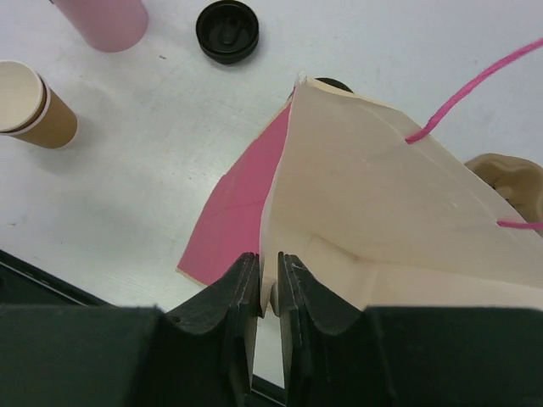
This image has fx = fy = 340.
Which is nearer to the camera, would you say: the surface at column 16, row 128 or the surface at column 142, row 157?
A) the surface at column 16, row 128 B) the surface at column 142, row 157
A)
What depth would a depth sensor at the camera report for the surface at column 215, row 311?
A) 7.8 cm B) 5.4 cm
A)
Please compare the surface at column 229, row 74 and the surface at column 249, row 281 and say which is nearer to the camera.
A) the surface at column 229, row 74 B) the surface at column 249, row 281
B)
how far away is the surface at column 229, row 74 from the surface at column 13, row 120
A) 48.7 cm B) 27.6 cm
B)
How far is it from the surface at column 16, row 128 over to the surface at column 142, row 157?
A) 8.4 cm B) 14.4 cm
B)
